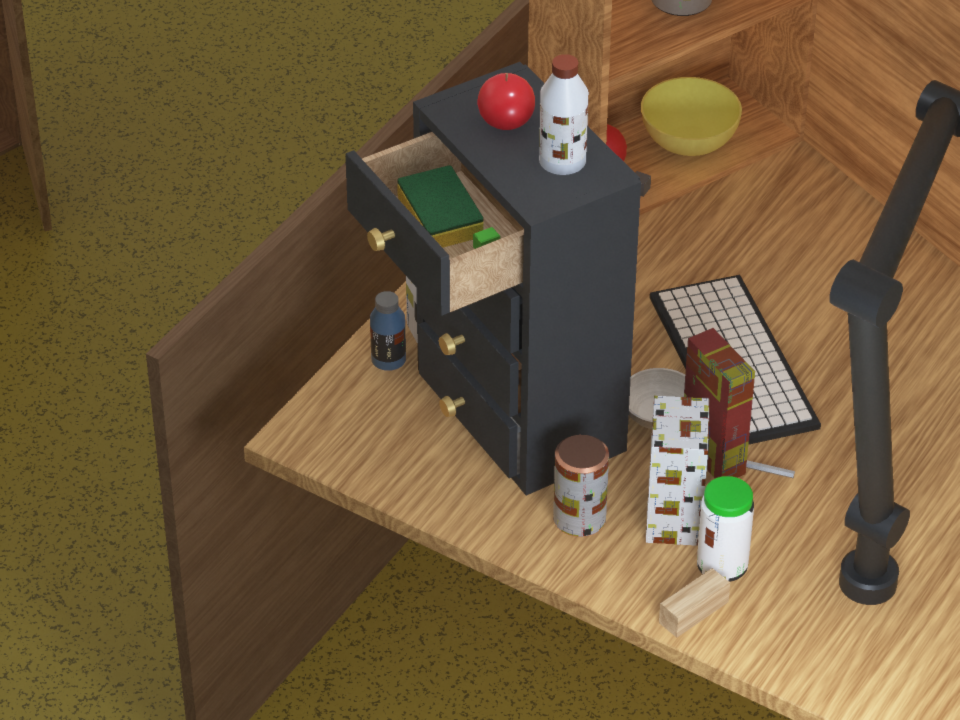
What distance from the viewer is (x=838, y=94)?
3989 mm

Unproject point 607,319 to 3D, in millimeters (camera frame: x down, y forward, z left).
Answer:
(-49, 3472, -155)

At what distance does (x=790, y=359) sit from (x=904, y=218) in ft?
1.983

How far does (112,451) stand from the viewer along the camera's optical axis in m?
4.702

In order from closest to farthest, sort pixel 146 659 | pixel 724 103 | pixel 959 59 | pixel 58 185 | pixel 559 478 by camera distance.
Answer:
pixel 559 478
pixel 959 59
pixel 724 103
pixel 146 659
pixel 58 185

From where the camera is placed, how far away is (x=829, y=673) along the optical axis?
3.391 meters

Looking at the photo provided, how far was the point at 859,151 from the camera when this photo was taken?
13.132 ft

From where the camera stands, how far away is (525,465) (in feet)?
11.700

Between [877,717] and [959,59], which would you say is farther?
[959,59]

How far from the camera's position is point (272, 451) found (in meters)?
3.657

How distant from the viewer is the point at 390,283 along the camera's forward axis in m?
4.143

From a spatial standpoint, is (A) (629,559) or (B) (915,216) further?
(A) (629,559)

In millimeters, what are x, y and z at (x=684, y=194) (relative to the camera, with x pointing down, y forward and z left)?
(-234, 4026, -289)

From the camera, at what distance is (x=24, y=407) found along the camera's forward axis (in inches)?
188.06

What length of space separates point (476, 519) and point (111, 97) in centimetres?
205.8

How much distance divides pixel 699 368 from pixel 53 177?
6.555 feet

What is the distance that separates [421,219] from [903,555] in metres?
0.732
